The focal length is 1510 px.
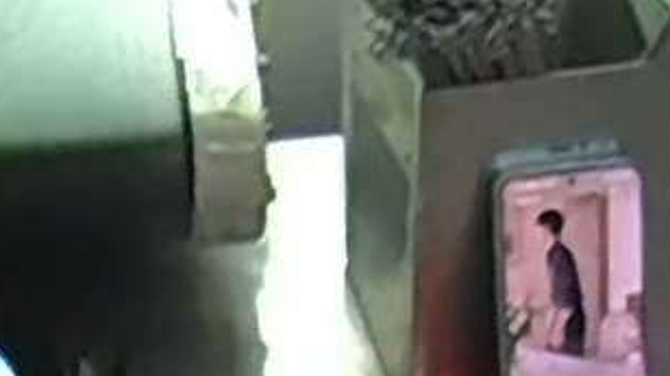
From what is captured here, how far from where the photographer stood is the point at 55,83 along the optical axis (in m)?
0.845

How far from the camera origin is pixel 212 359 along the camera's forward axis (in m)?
0.819

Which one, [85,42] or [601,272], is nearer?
[601,272]

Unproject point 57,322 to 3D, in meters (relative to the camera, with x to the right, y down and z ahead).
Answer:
(-0.144, 0.070, 0.804)

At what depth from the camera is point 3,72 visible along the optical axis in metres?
0.849

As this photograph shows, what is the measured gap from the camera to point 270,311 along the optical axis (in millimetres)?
1046

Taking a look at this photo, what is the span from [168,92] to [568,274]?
0.818 feet

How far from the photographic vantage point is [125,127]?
2.692ft

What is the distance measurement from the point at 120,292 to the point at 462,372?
0.609 feet

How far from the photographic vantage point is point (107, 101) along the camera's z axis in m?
0.833

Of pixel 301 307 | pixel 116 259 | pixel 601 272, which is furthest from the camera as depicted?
pixel 301 307

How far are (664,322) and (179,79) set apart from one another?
0.302 meters

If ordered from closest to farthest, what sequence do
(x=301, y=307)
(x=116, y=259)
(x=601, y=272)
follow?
1. (x=601, y=272)
2. (x=116, y=259)
3. (x=301, y=307)

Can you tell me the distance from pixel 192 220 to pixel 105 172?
0.171ft

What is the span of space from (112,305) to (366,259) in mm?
167

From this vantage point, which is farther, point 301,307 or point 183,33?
point 301,307

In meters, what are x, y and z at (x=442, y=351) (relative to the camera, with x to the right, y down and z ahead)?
(0.055, 0.084, 0.775)

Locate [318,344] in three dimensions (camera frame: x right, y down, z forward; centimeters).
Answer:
(-1.0, 10.3, 99.6)

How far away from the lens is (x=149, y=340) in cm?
81.0

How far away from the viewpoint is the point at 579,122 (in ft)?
2.353

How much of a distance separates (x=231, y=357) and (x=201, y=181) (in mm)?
97

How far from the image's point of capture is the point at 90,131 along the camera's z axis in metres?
0.824
